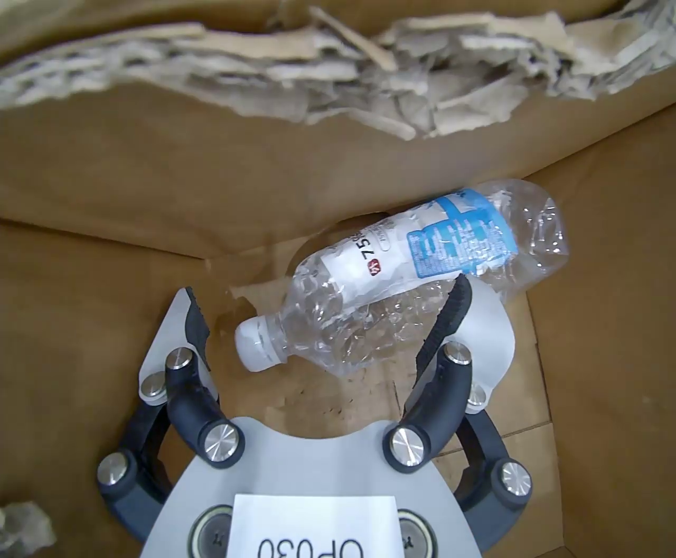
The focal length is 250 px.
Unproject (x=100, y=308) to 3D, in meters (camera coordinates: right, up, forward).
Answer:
(-0.083, -0.014, 0.094)

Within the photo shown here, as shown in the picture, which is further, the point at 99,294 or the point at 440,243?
the point at 440,243

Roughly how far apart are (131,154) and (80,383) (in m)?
0.074

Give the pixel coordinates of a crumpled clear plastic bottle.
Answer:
(385, 276)

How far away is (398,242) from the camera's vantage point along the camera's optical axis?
0.422 feet

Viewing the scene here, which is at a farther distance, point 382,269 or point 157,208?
point 382,269

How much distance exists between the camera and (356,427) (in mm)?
172

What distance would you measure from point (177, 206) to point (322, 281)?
0.232 ft

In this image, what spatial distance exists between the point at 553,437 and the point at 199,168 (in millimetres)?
275

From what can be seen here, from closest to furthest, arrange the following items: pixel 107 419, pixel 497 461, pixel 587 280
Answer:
pixel 497 461 → pixel 107 419 → pixel 587 280

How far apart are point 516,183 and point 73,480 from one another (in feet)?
0.727

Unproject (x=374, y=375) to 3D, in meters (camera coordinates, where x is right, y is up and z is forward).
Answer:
(0.035, -0.072, 0.174)

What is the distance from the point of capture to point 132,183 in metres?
0.072

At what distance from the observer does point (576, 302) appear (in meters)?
0.132

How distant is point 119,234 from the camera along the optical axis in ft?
0.335

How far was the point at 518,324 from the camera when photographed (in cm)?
17.4

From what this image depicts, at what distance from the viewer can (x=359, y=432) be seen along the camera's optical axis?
0.061 meters

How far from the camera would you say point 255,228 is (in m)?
0.135
